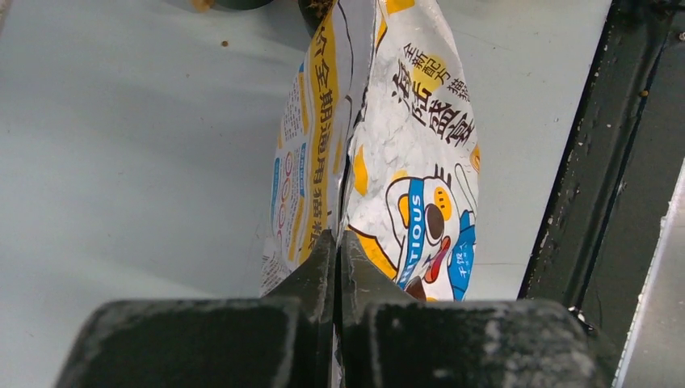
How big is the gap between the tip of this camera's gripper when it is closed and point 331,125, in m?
0.052

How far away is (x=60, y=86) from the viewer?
0.431 metres

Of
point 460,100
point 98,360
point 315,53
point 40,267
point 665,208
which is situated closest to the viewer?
point 98,360

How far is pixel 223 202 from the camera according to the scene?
413mm

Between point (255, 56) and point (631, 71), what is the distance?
0.441 m

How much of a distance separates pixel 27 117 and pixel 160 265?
9.99 inches

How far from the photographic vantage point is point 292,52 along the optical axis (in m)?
0.418

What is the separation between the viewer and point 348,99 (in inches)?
5.89

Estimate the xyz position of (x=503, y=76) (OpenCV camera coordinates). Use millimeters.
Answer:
(187, -139, 406)

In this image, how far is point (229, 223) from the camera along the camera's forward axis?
1.349ft

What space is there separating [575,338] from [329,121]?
147 mm

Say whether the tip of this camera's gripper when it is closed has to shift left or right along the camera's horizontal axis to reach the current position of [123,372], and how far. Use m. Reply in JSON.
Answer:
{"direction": "left", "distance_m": 0.017}

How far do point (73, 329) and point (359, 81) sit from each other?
478mm

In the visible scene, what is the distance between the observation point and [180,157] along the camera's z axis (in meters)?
0.418

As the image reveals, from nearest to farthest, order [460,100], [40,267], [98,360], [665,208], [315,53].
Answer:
1. [98,360]
2. [315,53]
3. [460,100]
4. [665,208]
5. [40,267]

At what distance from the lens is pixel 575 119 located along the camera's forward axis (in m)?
0.400

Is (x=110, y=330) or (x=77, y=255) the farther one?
(x=77, y=255)

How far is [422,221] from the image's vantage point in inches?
7.77

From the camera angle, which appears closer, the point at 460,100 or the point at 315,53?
the point at 315,53

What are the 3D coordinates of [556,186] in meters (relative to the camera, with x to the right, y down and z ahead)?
(0.243, -0.010, 0.397)

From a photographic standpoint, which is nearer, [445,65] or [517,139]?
[445,65]

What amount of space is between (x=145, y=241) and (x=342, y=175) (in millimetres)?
371

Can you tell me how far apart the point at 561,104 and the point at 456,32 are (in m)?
0.149

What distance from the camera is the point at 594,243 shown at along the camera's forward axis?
39.0 centimetres

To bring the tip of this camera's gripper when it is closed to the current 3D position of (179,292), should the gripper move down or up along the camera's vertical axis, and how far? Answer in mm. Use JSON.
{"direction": "down", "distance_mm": 98}

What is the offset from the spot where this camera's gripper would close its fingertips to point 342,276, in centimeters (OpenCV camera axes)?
(0.2, 0.5, -5.3)

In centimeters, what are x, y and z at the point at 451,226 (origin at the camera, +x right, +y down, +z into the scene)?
(6.9, 2.1, 22.5)
